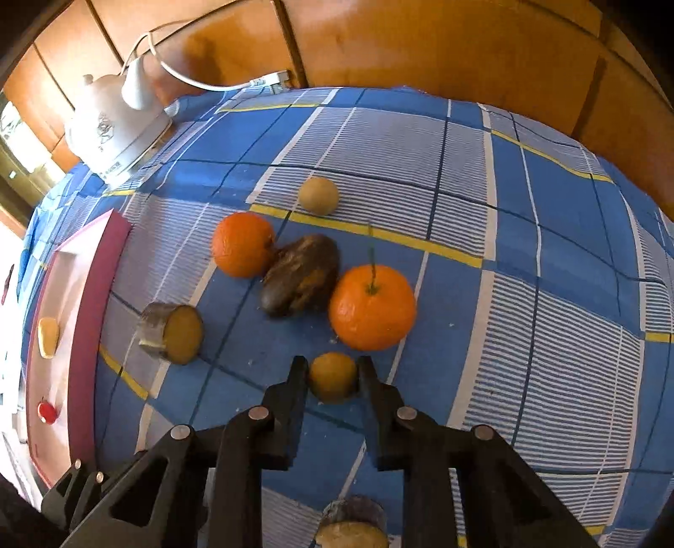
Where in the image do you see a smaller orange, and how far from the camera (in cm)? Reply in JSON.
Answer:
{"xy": [243, 244], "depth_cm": 13.1}

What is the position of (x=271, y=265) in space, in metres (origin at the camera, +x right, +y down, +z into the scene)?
(-0.033, -0.016, 0.137)

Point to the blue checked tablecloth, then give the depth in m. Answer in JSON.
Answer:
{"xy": [526, 295], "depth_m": 0.123}

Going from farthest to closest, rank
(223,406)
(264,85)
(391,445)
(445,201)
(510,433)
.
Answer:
(264,85) > (445,201) > (223,406) > (510,433) > (391,445)

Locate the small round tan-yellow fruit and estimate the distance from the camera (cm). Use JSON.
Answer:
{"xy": [332, 377], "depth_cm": 10.8}

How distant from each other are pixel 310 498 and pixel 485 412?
0.327ft

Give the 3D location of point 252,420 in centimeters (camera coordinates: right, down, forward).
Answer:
(-2.5, 4.0, 7.3)

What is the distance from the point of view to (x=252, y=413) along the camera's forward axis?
76 mm

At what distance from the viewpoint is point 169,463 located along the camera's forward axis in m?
0.049

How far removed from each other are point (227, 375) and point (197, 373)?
0.87 inches

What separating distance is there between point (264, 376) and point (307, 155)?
17.3cm

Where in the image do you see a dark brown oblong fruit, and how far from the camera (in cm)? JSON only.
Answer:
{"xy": [301, 275], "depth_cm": 11.5}

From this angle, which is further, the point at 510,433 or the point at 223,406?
the point at 223,406

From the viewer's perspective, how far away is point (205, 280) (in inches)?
6.38

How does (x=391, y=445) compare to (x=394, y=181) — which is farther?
(x=394, y=181)

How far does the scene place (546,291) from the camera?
0.121 m

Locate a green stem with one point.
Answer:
[373, 265]

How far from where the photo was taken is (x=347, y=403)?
121mm

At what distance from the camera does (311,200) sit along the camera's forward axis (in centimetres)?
15.5

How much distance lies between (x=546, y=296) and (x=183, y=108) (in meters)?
0.575

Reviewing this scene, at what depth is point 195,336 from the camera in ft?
0.442

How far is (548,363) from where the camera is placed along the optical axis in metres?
0.106
